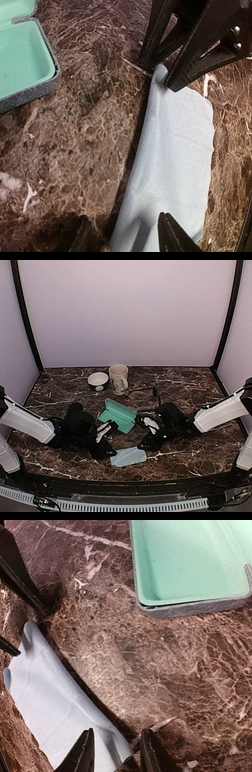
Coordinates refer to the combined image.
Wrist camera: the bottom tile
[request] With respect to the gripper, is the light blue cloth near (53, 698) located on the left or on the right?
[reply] Left
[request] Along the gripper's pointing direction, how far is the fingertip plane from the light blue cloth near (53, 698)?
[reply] 3.4 cm
